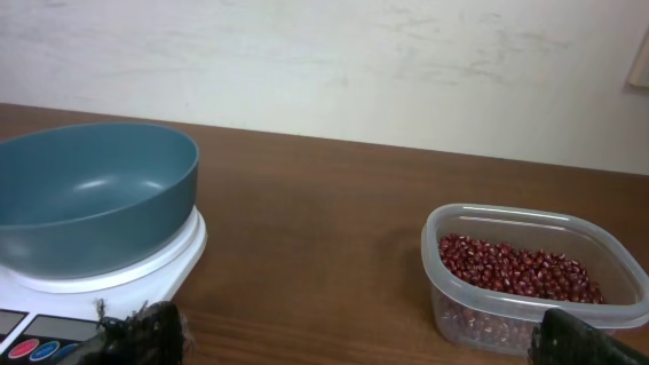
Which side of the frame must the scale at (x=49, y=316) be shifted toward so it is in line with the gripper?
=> Right.
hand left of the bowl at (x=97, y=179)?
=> No.
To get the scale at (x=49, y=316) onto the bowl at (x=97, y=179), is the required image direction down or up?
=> Up.
